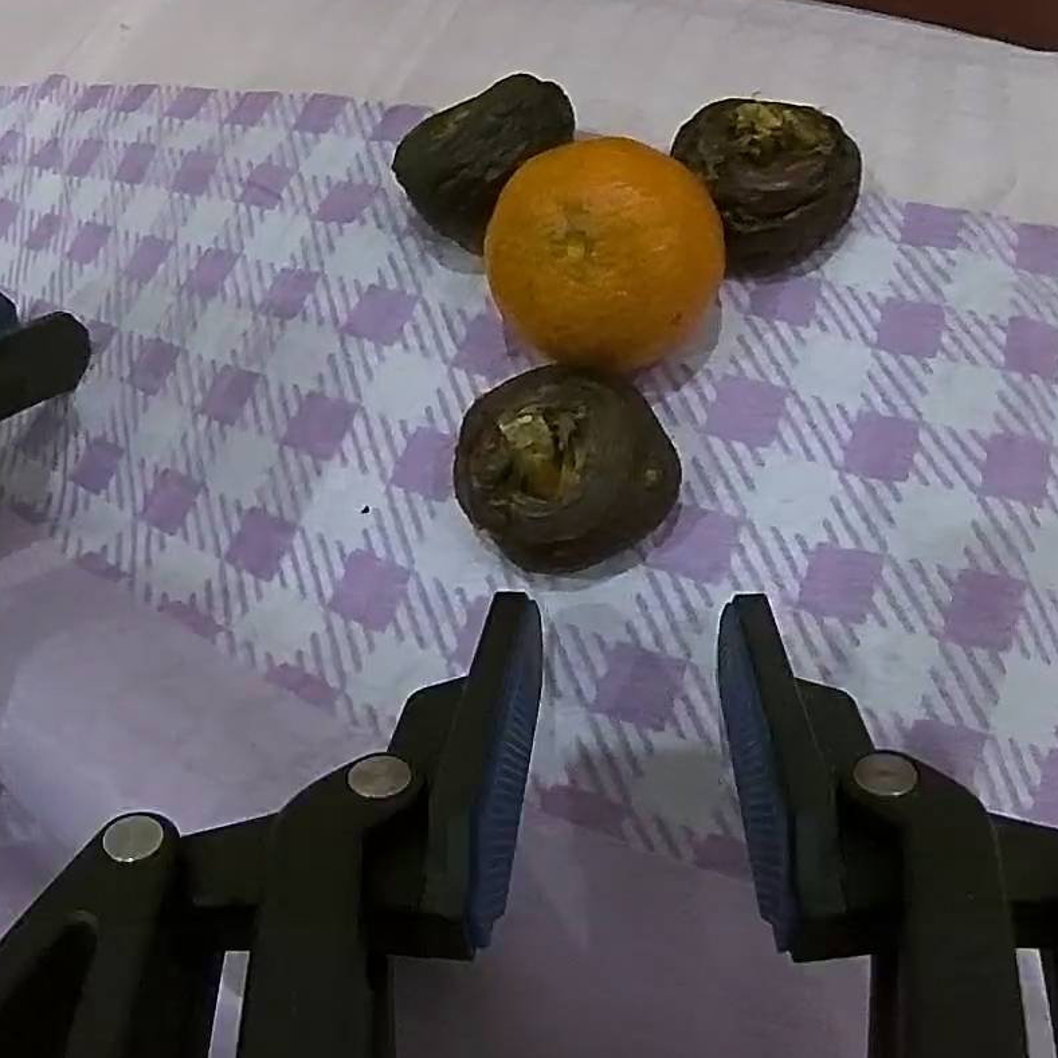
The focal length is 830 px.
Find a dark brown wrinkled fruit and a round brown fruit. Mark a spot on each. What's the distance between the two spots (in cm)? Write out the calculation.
Dark brown wrinkled fruit: pixel (568, 467), depth ~ 12.7 cm
Round brown fruit: pixel (778, 164), depth ~ 15.1 cm
Offset in the image plane ~ 6.7 cm
Depth offset = 15.1 - 12.7 = 2.4 cm
Distance = sqrt(offset in the image plane**2 + depth offset**2) = sqrt(6.7**2 + 2.4**2) = 7.1 cm
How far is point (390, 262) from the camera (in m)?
0.17
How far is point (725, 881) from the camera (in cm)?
11.6
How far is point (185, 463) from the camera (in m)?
0.16
